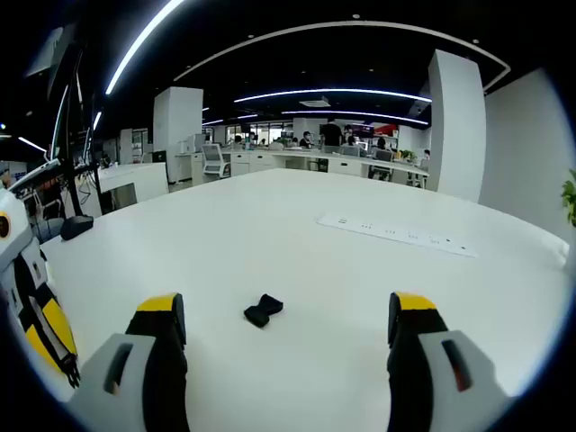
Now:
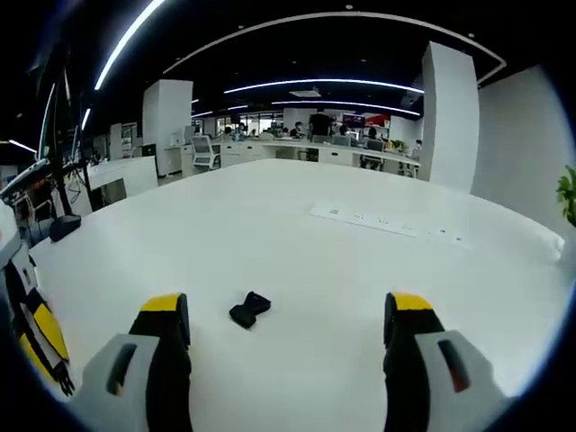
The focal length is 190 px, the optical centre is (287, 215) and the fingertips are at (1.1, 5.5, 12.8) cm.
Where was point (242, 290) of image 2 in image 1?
[255, 293]
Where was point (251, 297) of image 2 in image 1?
[265, 299]
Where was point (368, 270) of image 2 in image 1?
[374, 276]
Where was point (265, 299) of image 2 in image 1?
[277, 301]
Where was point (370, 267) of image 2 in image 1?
[376, 274]
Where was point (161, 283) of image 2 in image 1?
[168, 285]
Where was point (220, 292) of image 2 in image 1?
[234, 294]
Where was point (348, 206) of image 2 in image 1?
[357, 216]
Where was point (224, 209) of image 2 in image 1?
[236, 217]
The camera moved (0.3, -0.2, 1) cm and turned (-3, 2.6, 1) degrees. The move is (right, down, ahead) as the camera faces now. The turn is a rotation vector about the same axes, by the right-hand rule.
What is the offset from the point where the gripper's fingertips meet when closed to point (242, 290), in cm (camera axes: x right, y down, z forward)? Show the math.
In image 1: (255, 293)
Lens distortion: small
With the camera's turn undone = (255, 293) rotated by (3, -2.6, -1) degrees = (248, 283)
Shift in y = 283 - 290 = -7 px, too small to triangulate
Depth ≈ 14.9 cm
Right of the camera ≈ -3.8 cm
Down from the camera ≈ 6.4 cm
Offset = (right, down, depth) - fingertips = (-3.8, 6.4, 14.9) - (1.1, 5.5, 12.8) = (-4.9, 0.9, 2.1) cm
Between the fingers? no
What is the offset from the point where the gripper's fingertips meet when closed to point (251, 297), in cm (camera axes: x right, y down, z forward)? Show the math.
In image 1: (265, 299)
Lens distortion: small
With the camera's turn undone = (265, 299) rotated by (3, -2.6, -1) degrees = (258, 288)
Shift in y = 288 - 297 = -9 px, too small to triangulate
Depth ≈ 13.4 cm
Right of the camera ≈ -2.8 cm
Down from the camera ≈ 6.3 cm
Offset = (right, down, depth) - fingertips = (-2.8, 6.3, 13.4) - (1.1, 5.5, 12.8) = (-3.9, 0.8, 0.6) cm
Between the fingers? maybe
